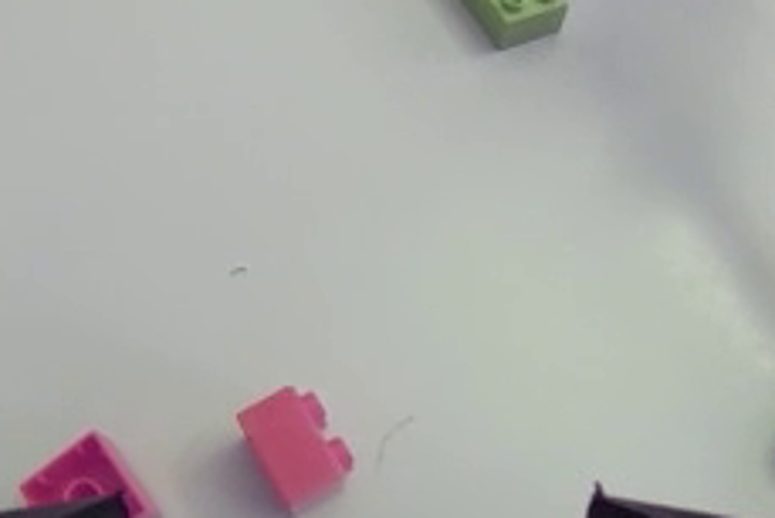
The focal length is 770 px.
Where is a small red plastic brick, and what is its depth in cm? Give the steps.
Position in the image: (306, 462)
Edge pixels: (267, 398), (326, 494)
Span in the image = sqrt((326 - 267)^2 + (494 - 398)^2) = 113 px
Actual span: about 3.2 cm
Depth = focal length * actual span / span in the image = 770 * 3.2 / 113 = 21.8 cm
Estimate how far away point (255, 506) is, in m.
0.240
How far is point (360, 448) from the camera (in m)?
0.246
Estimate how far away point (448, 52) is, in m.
0.298
